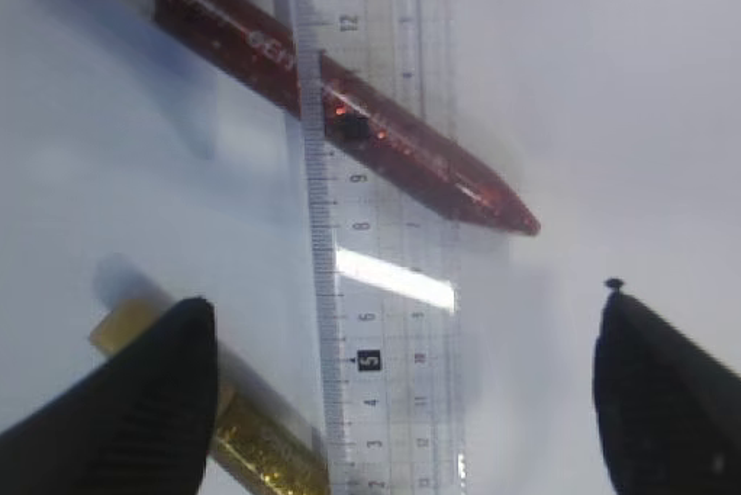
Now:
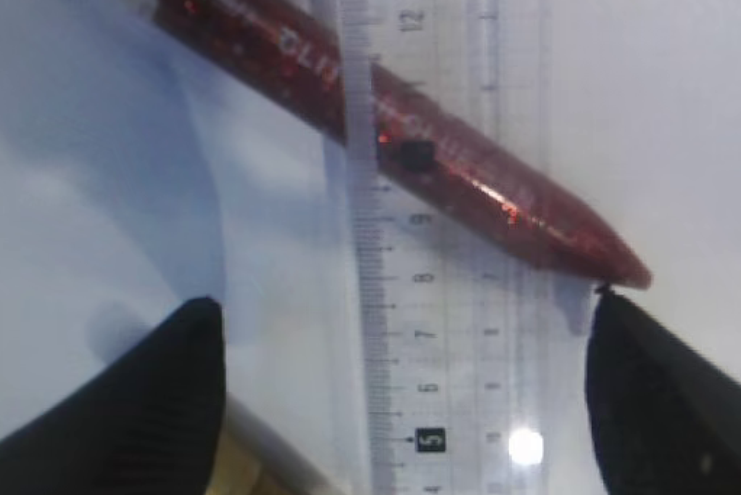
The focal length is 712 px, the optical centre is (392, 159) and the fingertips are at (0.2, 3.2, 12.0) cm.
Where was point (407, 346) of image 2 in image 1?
[349, 282]
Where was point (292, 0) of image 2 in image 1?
[259, 5]
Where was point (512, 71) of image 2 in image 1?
[426, 62]
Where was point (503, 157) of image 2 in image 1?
[422, 129]
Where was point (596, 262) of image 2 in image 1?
[497, 215]
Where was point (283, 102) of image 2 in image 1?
[251, 85]
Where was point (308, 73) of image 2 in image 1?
[270, 63]
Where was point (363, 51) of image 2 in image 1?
[312, 46]
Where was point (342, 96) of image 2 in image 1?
[297, 81]
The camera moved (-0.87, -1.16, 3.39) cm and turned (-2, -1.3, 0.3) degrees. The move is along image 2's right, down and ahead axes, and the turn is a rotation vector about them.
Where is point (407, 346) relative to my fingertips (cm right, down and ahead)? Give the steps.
Same point in image 1: (349, 282)
Lens distortion: small
Corrected for the turn = (349, 282) rotated by (2, 1.3, -0.3) degrees = (366, 257)
Shift in y = 257 - 346 = -89 px
Pixels from centre = 257 - 159 = 98 px
Depth = (focal length * move down - pixels from centre * move ahead) / shift = (712 * (-1.16) - 98 * 3.39) / (-89) = (-825.92 - 332.22) / (-89) = -1158.14 / (-89) = 13.0 cm
Right of the camera = (x - centre x) * depth / focal length = (407 - 392) * 13.0 / 712 = 0.3 cm
Down from the camera = (y - centre y) * depth / focal length = (346 - 159) * 13.0 / 712 = 3.4 cm
Offset = (right, down, depth) - fingertips = (0.3, 3.4, 13.0) - (0.2, 3.2, 12.0) = (0.1, 0.2, 1.0) cm
Between the fingers? maybe
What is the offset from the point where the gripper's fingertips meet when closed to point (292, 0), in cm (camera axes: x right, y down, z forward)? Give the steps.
Same point in image 1: (259, 5)
Lens distortion: small
Corrected for the turn = (259, 5) rotated by (2, 1.3, -0.3) degrees = (274, -20)
Shift in y = -20 - 0 = -20 px
Pixels from centre = -20 - 159 = -179 px
Depth = (focal length * move down - pixels from centre * move ahead) / shift = (712 * (-1.16) - (-179) * 3.39) / (-20) = (-825.92 - (-606.81)) / (-20) = -219.11 / (-20) = 11.0 cm
Right of the camera = (x - centre x) * depth / focal length = (292 - 392) * 11.0 / 712 = -1.5 cm
Down from the camera = (y - centre y) * depth / focal length = (0 - 159) * 11.0 / 712 = -2.5 cm
Offset = (right, down, depth) - fingertips = (-1.5, -2.5, 11.0) - (0.2, 3.2, 12.0) = (-1.7, -5.7, -1.0) cm
Between the fingers? no
